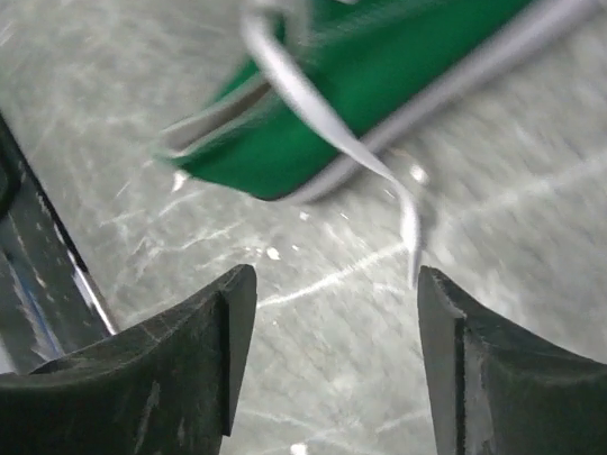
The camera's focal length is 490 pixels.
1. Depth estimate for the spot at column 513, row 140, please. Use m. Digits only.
0.200
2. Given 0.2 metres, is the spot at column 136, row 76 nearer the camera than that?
no
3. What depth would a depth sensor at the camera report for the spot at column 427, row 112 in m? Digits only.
0.220
